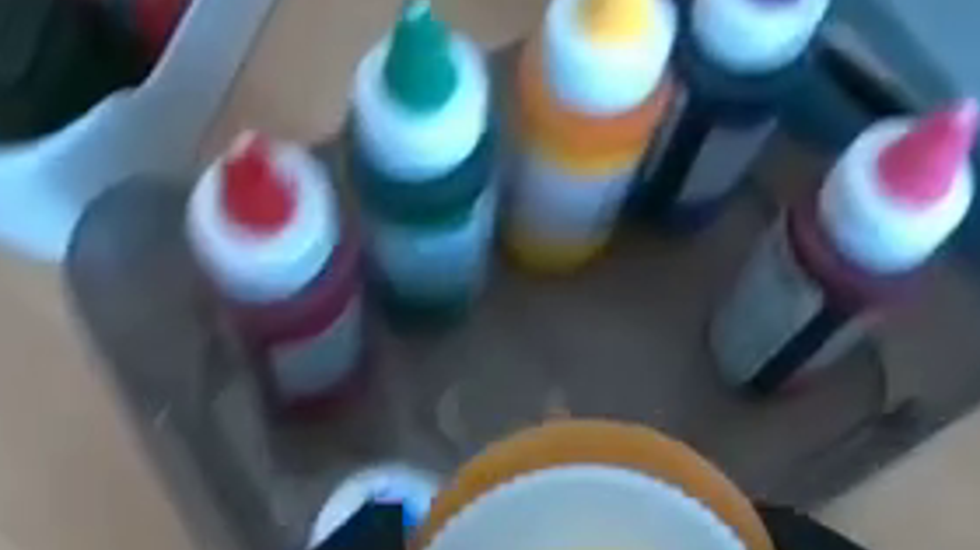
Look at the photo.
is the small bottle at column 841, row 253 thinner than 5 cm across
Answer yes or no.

Yes.

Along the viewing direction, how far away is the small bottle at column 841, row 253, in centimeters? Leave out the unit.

24.8

